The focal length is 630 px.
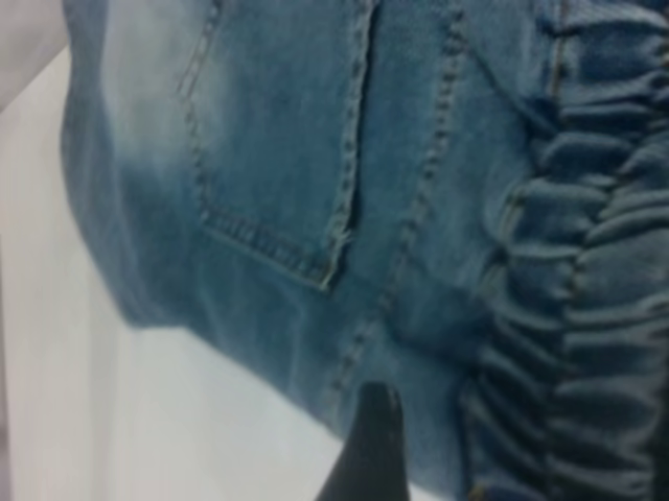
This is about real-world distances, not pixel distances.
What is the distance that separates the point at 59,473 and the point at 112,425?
184mm

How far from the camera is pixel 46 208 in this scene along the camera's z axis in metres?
0.649

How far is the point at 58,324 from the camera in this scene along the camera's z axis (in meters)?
0.629

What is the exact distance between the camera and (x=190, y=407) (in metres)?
0.394

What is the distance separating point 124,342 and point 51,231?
0.217 m

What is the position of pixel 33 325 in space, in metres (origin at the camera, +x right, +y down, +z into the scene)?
(-0.323, 0.076, 0.702)

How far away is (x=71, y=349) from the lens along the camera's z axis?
59.2 centimetres

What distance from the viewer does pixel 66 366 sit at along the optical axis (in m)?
0.609

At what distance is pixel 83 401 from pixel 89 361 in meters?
0.043

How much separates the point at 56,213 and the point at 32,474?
31.8 cm

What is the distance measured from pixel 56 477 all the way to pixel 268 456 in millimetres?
421

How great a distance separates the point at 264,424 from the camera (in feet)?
1.073

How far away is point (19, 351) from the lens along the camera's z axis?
29.98 inches

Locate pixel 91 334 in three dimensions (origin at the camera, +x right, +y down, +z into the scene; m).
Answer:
(-0.203, 0.067, 0.546)

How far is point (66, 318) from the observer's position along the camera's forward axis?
60.5 cm

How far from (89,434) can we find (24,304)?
0.248m

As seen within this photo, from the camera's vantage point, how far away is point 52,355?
646mm

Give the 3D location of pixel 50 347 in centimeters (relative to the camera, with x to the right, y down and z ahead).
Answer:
(-28.3, 9.3, 65.2)
